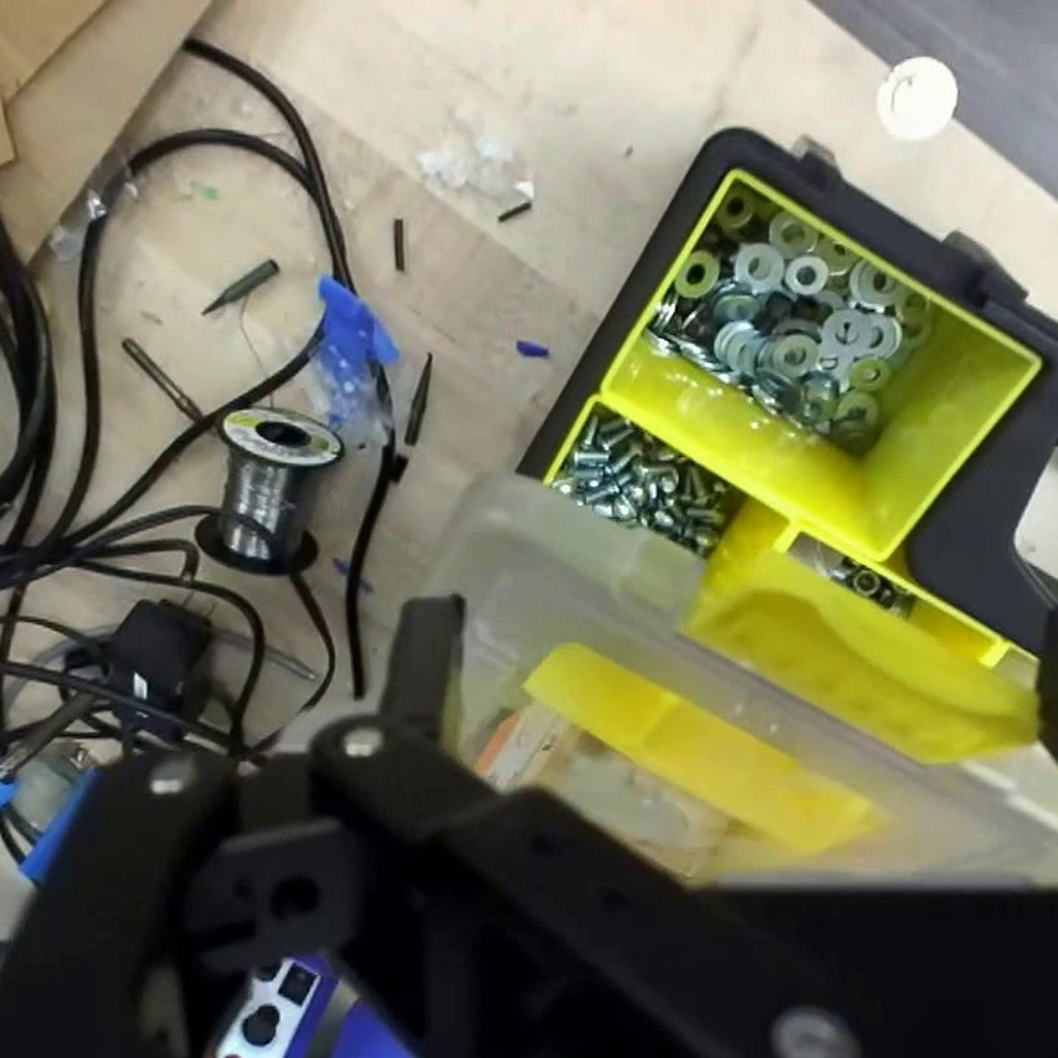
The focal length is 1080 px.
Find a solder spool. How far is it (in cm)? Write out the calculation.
Pixel: (284, 450)
Opposite edges: (248, 570), (287, 412)
Size in pixels = sqrt((287 - 248)^2 + (570 - 412)^2) = 163 px
Real size ≈ 7.2 cm
Depth = focal length * real size / size in pixels = 1080 * 7.2 / 163 = 47.7 cm
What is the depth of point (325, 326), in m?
0.445
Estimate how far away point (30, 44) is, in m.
0.419
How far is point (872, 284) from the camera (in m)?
0.407
